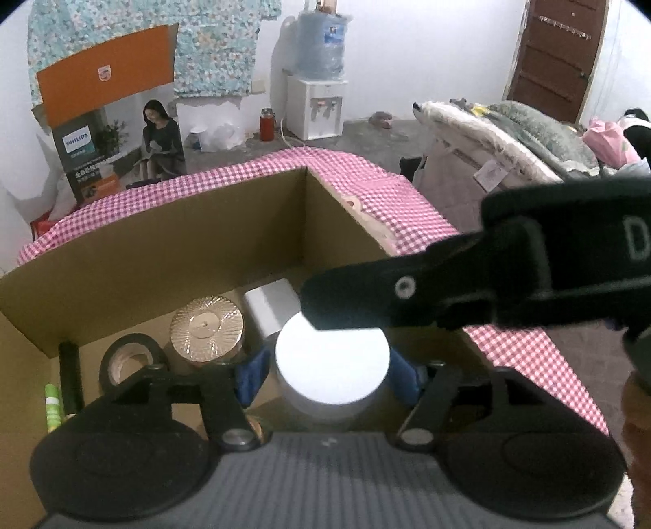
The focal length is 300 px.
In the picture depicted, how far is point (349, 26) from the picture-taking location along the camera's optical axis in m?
1.319

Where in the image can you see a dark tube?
(70, 374)

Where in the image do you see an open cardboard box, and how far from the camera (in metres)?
(195,240), 0.220 metres

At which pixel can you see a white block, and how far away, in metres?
(272,307), 0.238 metres

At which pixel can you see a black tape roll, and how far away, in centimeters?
(127, 354), 21.2 centimeters

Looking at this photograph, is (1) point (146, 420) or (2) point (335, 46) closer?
(1) point (146, 420)

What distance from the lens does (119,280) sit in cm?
20.3

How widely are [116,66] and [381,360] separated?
1027 mm

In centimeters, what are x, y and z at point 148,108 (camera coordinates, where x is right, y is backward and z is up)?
(-58.2, -73.9, 53.8)

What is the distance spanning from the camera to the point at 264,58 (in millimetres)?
1343

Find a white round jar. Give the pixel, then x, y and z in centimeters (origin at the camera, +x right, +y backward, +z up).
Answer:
(331,368), at (0.1, -12.4, -3.9)

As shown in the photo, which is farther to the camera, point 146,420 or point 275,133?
point 275,133

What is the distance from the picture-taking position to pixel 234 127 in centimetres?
149.0

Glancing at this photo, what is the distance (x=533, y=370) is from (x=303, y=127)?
5.274ft

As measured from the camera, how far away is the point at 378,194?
0.403 m

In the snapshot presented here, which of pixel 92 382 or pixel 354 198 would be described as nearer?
pixel 92 382

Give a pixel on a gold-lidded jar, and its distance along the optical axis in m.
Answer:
(207,327), 0.205 m

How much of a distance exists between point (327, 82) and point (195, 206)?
1.520 metres

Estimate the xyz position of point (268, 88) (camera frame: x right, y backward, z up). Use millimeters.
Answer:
(-352, -1485, 1077)

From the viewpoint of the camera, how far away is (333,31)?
116.4 centimetres

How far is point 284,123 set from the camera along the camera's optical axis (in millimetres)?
1635

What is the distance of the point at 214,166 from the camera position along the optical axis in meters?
1.354

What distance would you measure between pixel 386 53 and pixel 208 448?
2118 mm
